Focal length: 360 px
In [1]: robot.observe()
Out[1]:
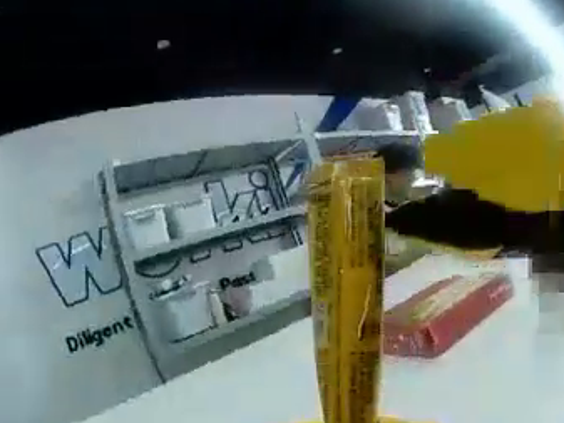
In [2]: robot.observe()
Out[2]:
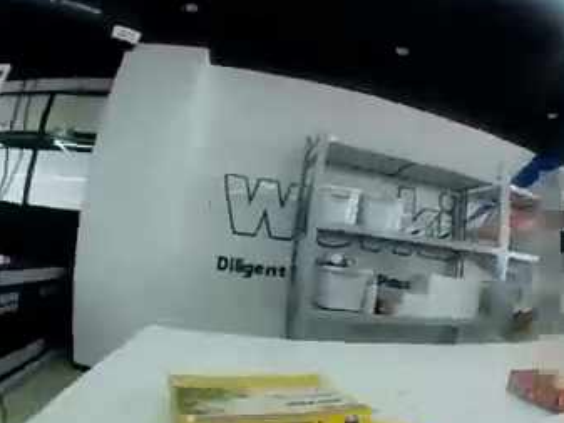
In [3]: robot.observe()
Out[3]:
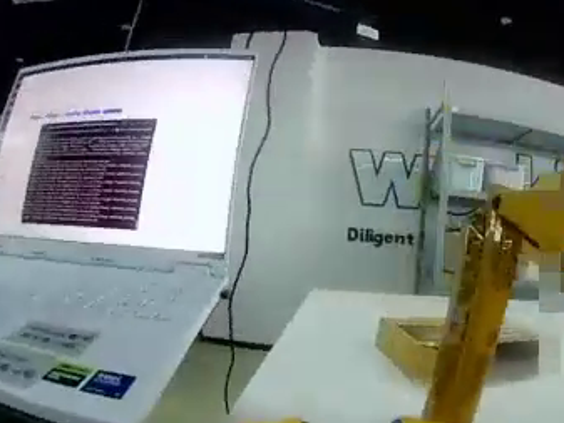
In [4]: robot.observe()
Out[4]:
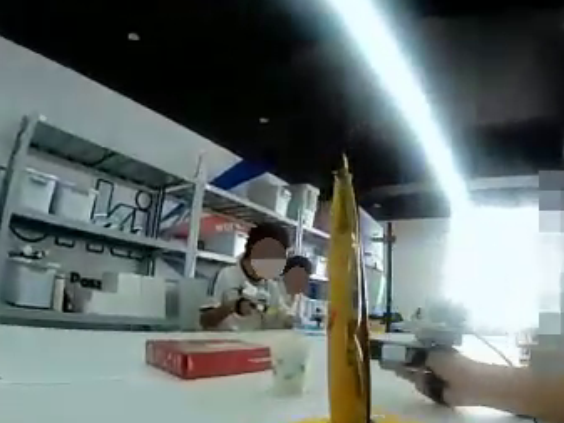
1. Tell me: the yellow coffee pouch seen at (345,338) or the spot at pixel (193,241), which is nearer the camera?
the yellow coffee pouch seen at (345,338)
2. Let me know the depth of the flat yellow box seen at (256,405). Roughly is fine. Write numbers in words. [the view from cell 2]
thirty-eight centimetres
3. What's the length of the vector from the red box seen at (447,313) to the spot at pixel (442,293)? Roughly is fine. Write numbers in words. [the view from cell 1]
twelve centimetres
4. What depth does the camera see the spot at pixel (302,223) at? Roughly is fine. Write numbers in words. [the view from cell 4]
three hundred ninety-three centimetres
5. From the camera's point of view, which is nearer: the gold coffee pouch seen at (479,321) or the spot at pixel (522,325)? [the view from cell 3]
the gold coffee pouch seen at (479,321)
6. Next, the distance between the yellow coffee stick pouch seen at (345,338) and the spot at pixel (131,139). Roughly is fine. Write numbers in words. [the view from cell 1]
two hundred eighty-seven centimetres
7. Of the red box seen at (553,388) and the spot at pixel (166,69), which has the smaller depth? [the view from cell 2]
the red box seen at (553,388)
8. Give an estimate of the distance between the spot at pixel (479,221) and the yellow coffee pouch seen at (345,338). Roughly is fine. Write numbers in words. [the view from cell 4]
five hundred twenty-eight centimetres
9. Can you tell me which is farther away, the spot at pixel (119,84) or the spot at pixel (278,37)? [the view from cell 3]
the spot at pixel (278,37)
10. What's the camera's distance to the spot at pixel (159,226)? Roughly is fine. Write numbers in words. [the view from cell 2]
two hundred forty-five centimetres
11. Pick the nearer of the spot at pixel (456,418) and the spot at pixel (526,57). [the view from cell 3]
the spot at pixel (456,418)
